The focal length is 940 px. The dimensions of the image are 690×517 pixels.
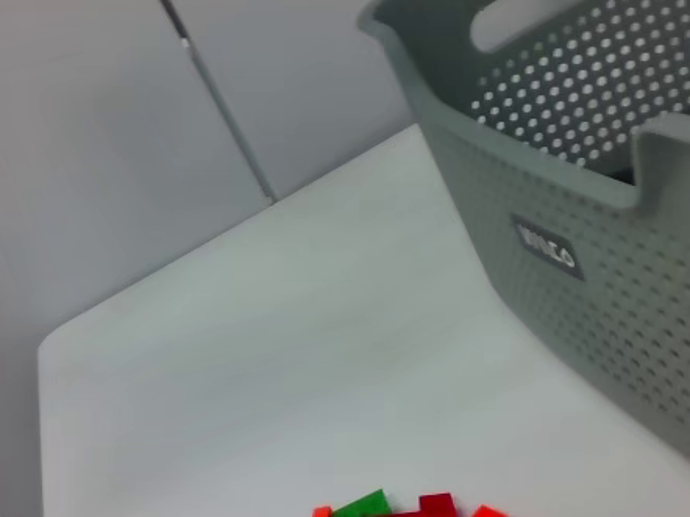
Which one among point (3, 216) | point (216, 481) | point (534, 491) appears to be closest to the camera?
point (534, 491)

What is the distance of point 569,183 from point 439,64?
0.21 meters

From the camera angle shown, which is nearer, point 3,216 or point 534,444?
point 534,444

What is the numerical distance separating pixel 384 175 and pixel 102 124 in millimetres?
244

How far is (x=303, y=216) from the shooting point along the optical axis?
2.658 feet

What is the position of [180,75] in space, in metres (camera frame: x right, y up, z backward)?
(-0.140, 0.155, -0.805)

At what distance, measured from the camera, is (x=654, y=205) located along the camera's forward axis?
313mm

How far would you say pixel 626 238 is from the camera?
346 mm

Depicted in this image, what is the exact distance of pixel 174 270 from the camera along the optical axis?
0.83 m

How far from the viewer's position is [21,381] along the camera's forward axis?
86.7cm

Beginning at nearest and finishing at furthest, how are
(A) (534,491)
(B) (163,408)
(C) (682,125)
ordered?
(C) (682,125), (A) (534,491), (B) (163,408)

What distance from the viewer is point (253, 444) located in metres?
0.57

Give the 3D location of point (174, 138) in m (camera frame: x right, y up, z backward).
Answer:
(-0.149, 0.105, -0.823)

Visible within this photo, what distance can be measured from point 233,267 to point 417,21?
317 mm

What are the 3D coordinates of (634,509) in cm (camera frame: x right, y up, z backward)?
(12.6, -11.0, -42.1)

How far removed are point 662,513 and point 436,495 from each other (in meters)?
0.10

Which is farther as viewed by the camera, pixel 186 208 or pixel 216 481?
pixel 186 208

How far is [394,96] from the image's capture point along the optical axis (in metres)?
0.87

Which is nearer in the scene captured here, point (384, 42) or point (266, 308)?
point (384, 42)

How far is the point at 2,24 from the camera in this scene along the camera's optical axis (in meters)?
0.75

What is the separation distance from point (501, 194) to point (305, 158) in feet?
1.44

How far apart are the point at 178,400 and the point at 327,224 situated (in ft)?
0.68

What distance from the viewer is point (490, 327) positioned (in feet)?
1.87
